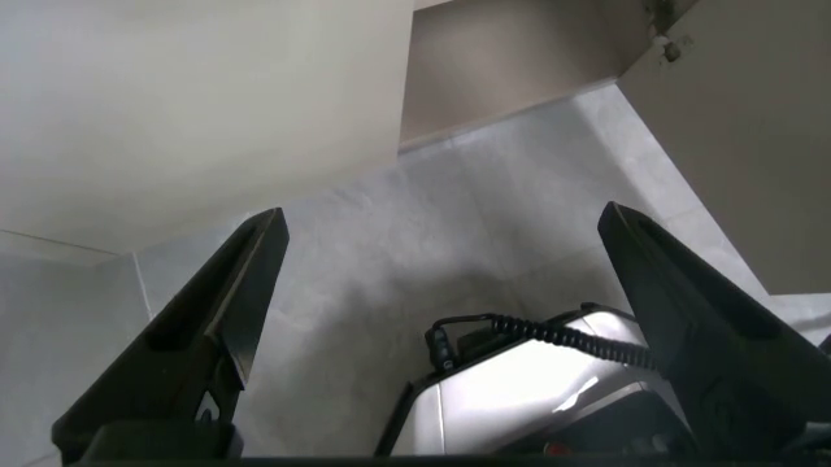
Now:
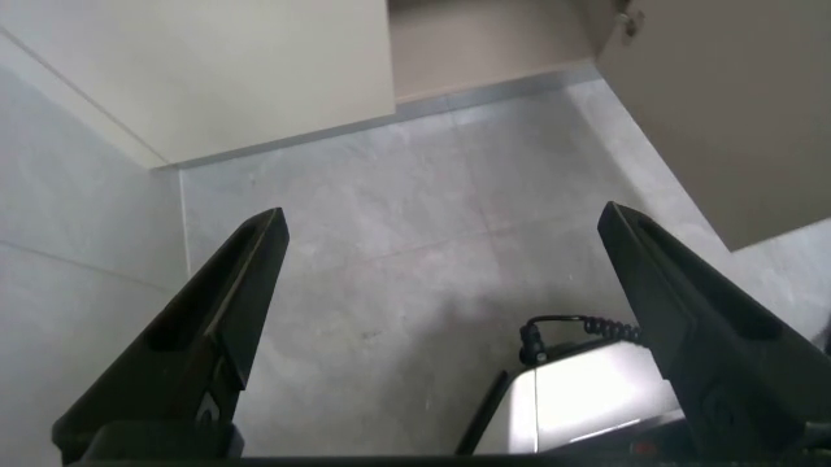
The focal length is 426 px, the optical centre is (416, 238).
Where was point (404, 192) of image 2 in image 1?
[409, 243]
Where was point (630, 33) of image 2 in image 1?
[670, 58]
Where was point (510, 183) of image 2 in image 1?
[526, 219]
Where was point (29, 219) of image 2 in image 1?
out of view
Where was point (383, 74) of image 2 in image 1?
[388, 134]
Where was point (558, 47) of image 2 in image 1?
[578, 65]
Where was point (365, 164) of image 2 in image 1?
[359, 213]
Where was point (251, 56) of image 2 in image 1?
[226, 153]
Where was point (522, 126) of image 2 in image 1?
[531, 149]
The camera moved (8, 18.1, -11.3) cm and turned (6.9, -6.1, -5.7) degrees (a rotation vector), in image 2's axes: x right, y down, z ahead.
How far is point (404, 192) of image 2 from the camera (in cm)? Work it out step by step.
Same point in image 1: (409, 243)
Lens distortion: small
Corrected for the turn = (409, 243) rotated by (-6.9, 6.1, 5.7) degrees = (452, 296)
Disparity in y = 296 − 192 = 104 px
Pixels from centre = 296 − 238 = 58 px
Depth = (focal length × move down − pixels from centre × move ahead) ÷ disparity = (426 × 18.1 − 58 × (-11.3)) ÷ 104 = (7710.6 − (-655.4)) ÷ 104 = 8366 ÷ 104 = 80.4 cm
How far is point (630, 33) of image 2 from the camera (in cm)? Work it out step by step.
Same point in image 1: (670, 58)
Lens distortion: small
Corrected for the turn = (670, 58) rotated by (-6.9, 6.1, 5.7) degrees = (739, 134)
Disparity in x = 739 − 630 = 109 px
Pixels from centre = 739 − 416 = 323 px
Depth = (focal length × move right − pixels from centre × move ahead) ÷ disparity = (426 × 8 − 323 × (-11.3)) ÷ 109 = (3408 − (-3649.9)) ÷ 109 = 7057.9 ÷ 109 = 64.8 cm
